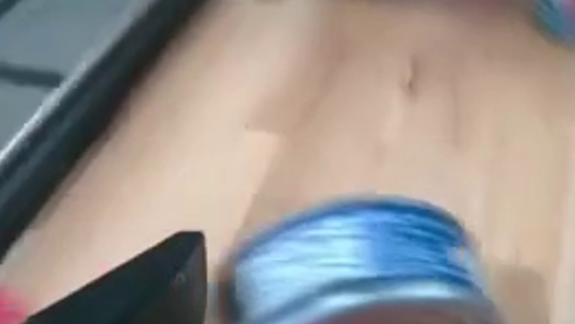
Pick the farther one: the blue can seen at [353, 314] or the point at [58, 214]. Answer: In terms of distance to the camera, between the blue can seen at [353, 314] and the point at [58, 214] the larger belongs to the point at [58, 214].
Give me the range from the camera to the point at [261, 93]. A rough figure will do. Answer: The point at [261, 93] is at a depth of 0.38m.
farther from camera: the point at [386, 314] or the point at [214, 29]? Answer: Of the two, the point at [386, 314] and the point at [214, 29], the farther is the point at [214, 29].
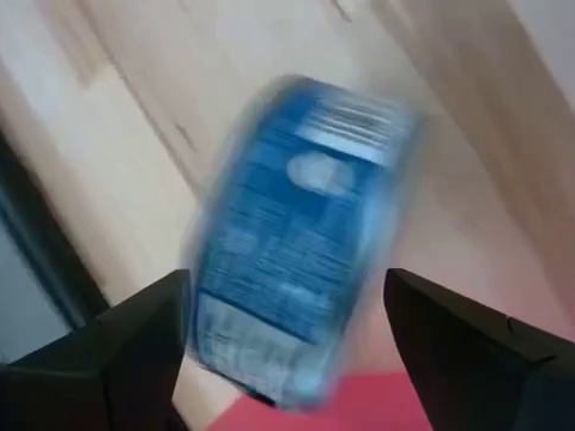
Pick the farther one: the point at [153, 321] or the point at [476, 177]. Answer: In terms of distance to the camera, between the point at [153, 321] and the point at [476, 177] the larger belongs to the point at [476, 177].
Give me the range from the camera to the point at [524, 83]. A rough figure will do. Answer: The point at [524, 83] is at a depth of 0.12m.
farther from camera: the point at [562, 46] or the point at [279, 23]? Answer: Of the two, the point at [562, 46] and the point at [279, 23], the farther is the point at [279, 23].
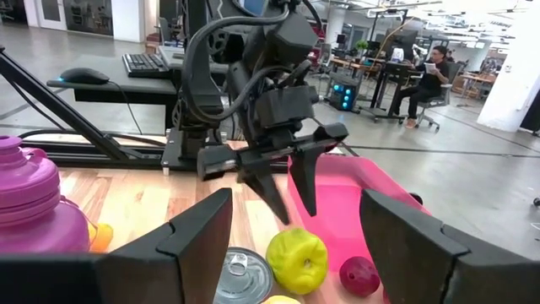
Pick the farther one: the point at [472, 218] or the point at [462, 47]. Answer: In terms of distance to the camera, between the point at [472, 218] and the point at [462, 47] the larger belongs to the point at [462, 47].
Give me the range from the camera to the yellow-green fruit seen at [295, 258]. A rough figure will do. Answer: The yellow-green fruit seen at [295, 258] is at a depth of 0.31m.
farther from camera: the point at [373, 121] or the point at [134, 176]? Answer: Of the two, the point at [373, 121] and the point at [134, 176], the farther is the point at [373, 121].
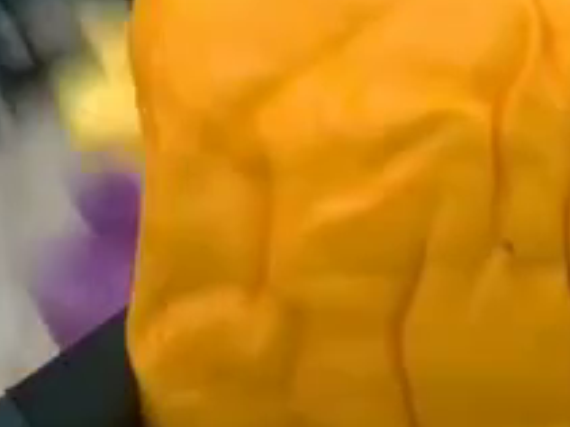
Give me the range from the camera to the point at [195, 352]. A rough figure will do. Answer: The point at [195, 352] is at a depth of 0.07m.
